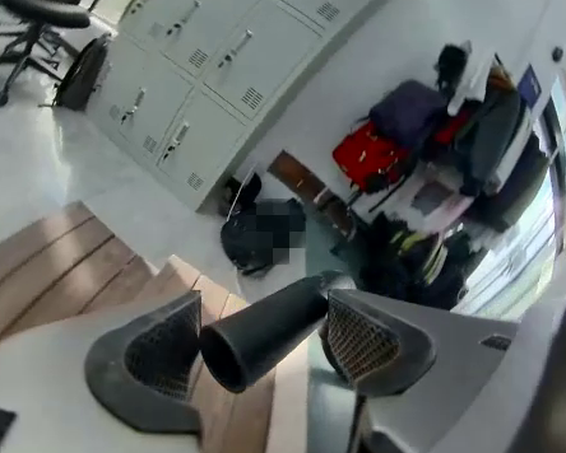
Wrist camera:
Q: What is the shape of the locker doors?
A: The locker doors are rectangular.
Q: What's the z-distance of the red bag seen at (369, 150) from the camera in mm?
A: 772mm
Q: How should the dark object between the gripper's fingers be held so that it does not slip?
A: Firmly, around its middle.
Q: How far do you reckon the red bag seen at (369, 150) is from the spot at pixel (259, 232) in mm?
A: 601mm
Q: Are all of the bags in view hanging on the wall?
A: No, some of the bags are resting on the floor.
